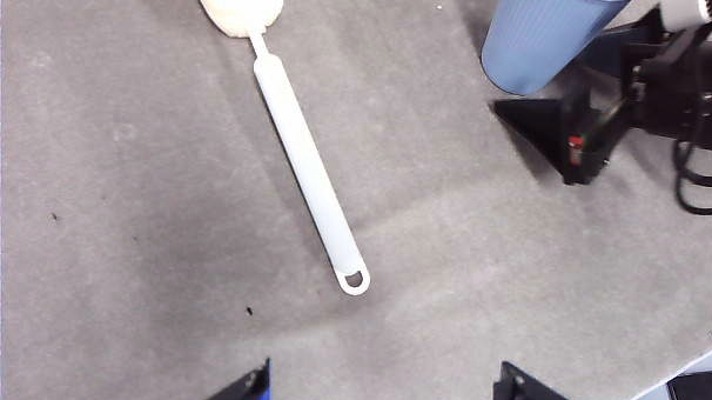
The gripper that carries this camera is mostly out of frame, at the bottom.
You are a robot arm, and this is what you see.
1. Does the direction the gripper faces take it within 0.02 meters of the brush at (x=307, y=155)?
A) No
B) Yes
A
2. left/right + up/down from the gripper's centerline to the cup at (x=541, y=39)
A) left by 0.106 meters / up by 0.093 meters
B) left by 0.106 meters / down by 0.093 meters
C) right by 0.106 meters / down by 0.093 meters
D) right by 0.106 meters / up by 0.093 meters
D
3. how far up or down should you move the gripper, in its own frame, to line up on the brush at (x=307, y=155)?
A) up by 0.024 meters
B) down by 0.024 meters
A
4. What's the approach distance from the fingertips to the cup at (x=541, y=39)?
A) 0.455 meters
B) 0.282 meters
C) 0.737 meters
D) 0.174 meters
B
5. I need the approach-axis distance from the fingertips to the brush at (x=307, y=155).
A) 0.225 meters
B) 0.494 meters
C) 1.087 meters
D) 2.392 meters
A
